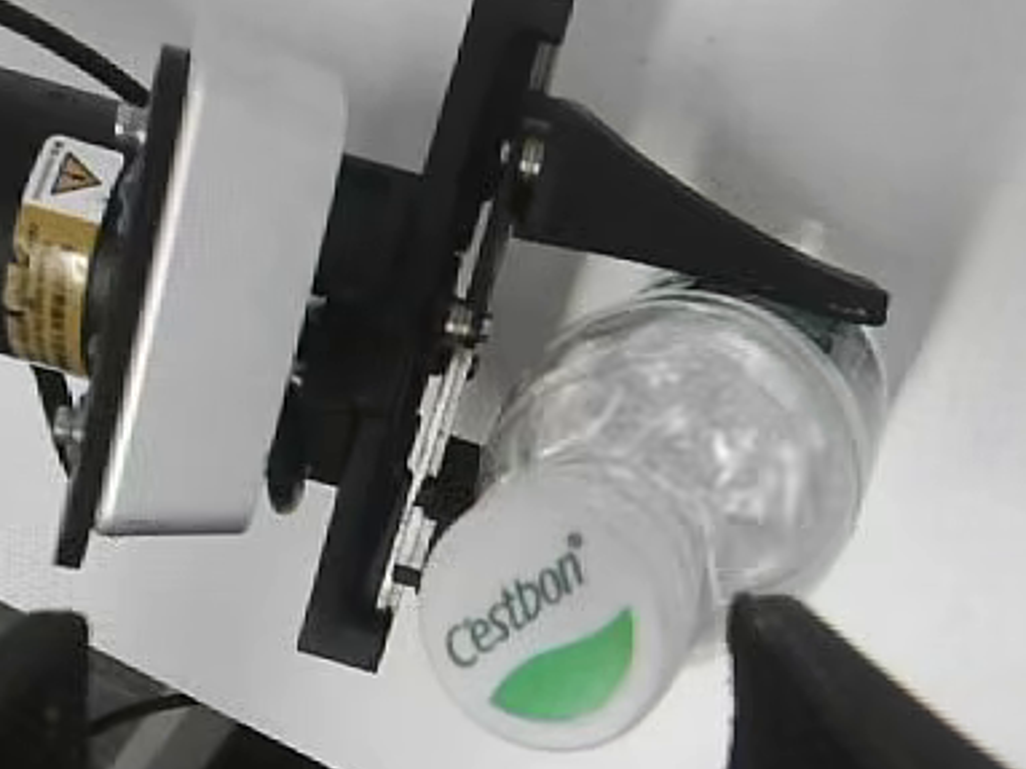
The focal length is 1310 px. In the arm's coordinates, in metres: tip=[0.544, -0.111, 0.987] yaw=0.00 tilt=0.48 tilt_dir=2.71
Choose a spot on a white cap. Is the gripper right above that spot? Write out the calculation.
White cap: at (561, 590)
Going straight down, the gripper lands at: (540, 581)
Gap right in the image: about 0.002 m
Gap up in the image: about 0.000 m
Image right, in the arm's axes = (cos(yaw), sin(yaw)) = (cos(0.00), sin(0.00)) = (1.000, 0.000)
Image up, in the arm's axes = (-sin(yaw), cos(yaw)) = (0.000, 1.000)
Move = gap right * image right + gap up * image up = 0.002 * (1.000, 0.000) + 0.000 * (0.000, 1.000) = (0.002, 0.000) m
Target = tip + move = (0.544, -0.111) + (0.002, 0.000) = (0.546, -0.111) m
Distance to move = sqrt(0.002^2 + 0.000^2) = 0.002 m
Lined up (within 0.02 m)? 0.002 < 0.02, so yes
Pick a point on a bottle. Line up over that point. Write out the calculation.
Bottle: at (679, 462)
Going straight down, the gripper lands at: (540, 581)
Gap right in the image: about 0.005 m
Gap up in the image: about 0.005 m
Image right, in the arm's axes = (cos(yaw), sin(yaw)) = (cos(0.00), sin(0.00)) = (1.000, 0.000)
Image up, in the arm's axes = (-sin(yaw), cos(yaw)) = (0.000, 1.000)
Move = gap right * image right + gap up * image up = 0.005 * (1.000, 0.000) + 0.005 * (0.000, 1.000) = (0.005, 0.005) m
Target = tip + move = (0.544, -0.111) + (0.005, 0.005) = (0.549, -0.106) m
Distance to move = sqrt(0.005^2 + 0.005^2) = 0.007 m
Already lined up (within 0.02 m)? 0.007 < 0.02, so yes
